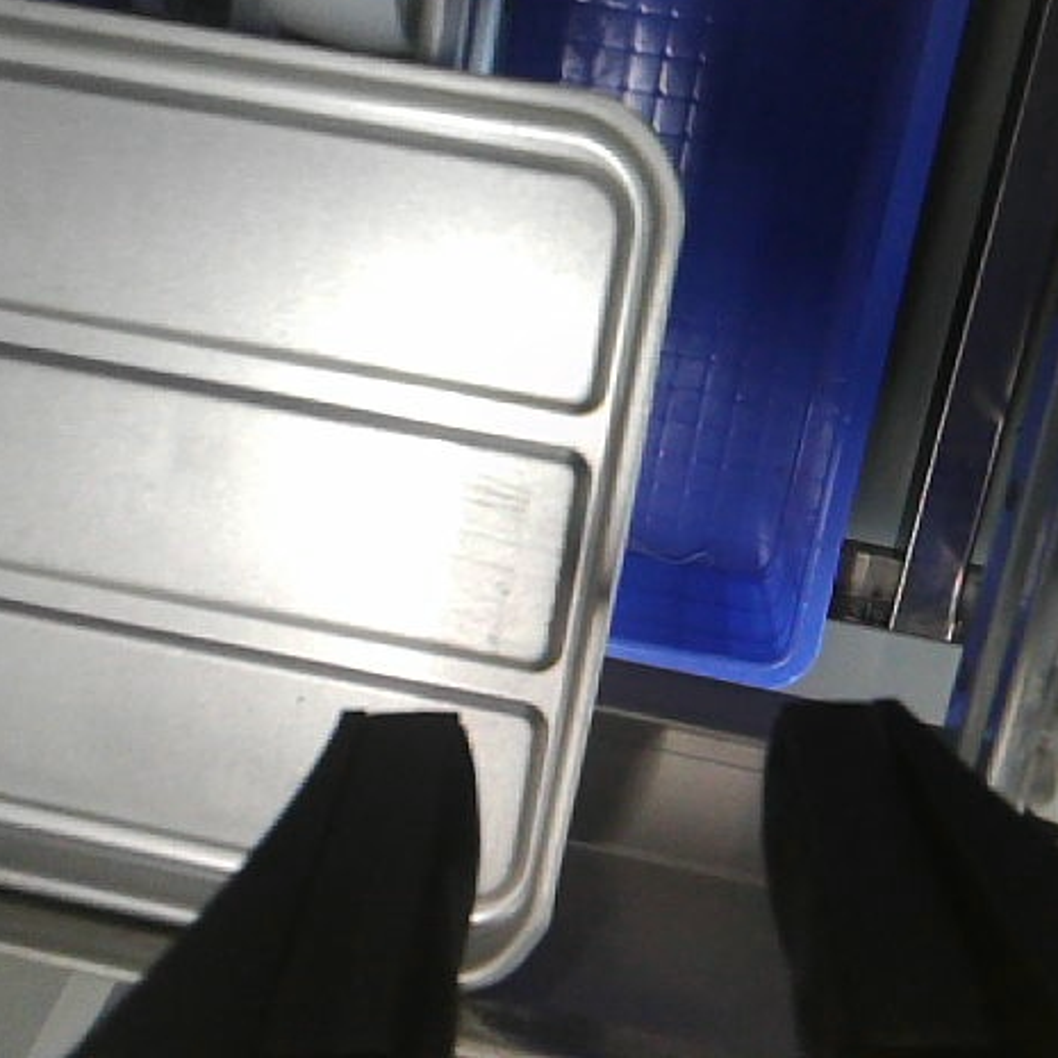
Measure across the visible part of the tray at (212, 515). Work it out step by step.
Real size ≈ 13.2 cm
Opposite edges: (146, 916), (291, 45)
Apparent size = √((291 − 146)² + (916 − 45)²) = 883 px
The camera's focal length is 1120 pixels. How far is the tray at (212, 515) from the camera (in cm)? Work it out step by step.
Depth = focal length × real size ÷ apparent size = 1120 × 13.2 ÷ 883 = 16.7 cm
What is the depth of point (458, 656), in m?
0.167
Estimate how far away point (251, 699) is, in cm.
17.2
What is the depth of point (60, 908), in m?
0.178
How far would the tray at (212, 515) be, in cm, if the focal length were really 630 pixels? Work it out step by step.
Depth = focal length × real size ÷ apparent size = 630 × 13.2 ÷ 883 = 9.4 cm
